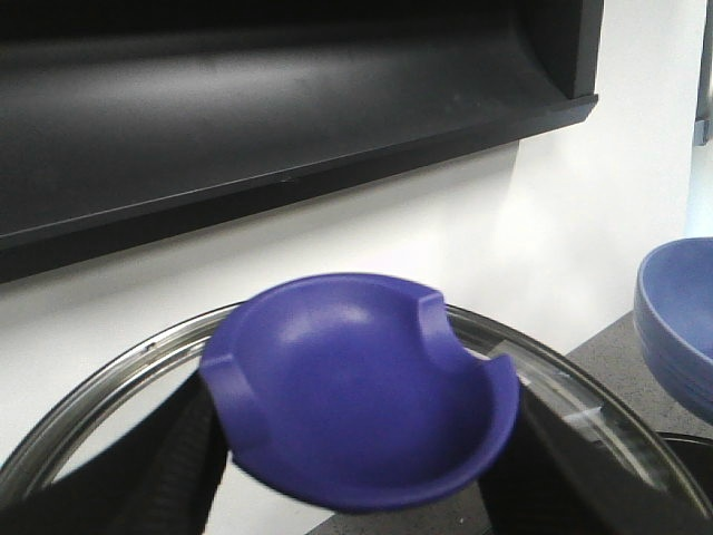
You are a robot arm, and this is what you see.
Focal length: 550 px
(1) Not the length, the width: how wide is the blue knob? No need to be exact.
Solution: roughly 57 mm
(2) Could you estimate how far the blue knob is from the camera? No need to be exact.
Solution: roughly 114 mm
